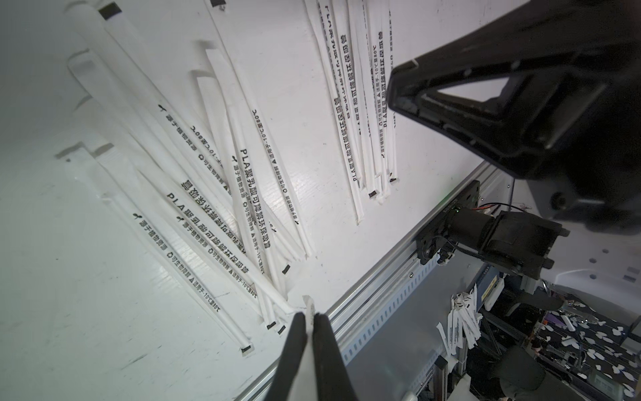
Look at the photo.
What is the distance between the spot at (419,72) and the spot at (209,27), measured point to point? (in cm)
Roughly 14.3 cm in a straight line.
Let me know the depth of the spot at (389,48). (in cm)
Roughly 24.5 cm.
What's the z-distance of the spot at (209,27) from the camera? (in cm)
I'd estimate 15.4 cm.
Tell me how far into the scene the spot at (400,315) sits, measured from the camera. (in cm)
Close to 44.2 cm.
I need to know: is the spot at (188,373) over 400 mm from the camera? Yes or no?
no
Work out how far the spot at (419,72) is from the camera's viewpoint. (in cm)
10.0 cm or so.
